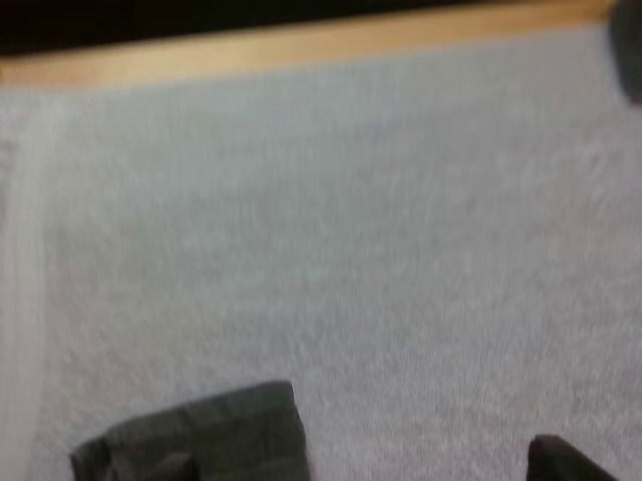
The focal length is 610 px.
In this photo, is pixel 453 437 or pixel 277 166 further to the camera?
pixel 277 166

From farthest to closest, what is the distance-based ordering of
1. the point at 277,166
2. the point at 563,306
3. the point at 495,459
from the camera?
the point at 277,166, the point at 563,306, the point at 495,459

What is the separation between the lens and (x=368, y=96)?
2.008ft

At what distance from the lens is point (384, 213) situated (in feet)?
1.756

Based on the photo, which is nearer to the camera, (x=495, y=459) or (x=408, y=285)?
(x=495, y=459)

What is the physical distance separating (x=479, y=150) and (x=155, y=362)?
34.4cm

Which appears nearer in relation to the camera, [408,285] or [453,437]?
[453,437]

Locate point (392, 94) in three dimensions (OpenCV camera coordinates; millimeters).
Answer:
(59, -157, 614)

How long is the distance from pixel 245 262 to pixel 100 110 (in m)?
0.231

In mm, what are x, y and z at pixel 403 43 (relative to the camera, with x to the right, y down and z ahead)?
(74, -222, 655)

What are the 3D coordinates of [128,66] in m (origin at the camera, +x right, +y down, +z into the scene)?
(-0.211, -0.191, 0.635)

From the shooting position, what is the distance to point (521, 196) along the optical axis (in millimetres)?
546

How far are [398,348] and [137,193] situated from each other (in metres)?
0.268

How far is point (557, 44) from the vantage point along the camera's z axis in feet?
2.140

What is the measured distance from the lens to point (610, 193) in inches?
21.49

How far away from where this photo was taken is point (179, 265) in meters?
0.506

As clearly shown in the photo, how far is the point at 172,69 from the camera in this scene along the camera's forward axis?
0.632m

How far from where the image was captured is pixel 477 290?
0.496 m

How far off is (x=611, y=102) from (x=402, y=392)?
0.370 meters

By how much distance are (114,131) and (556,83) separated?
1.436 ft

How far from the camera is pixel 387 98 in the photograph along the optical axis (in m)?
0.611

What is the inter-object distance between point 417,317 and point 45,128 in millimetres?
395

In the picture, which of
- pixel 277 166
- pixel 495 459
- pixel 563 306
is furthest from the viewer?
pixel 277 166
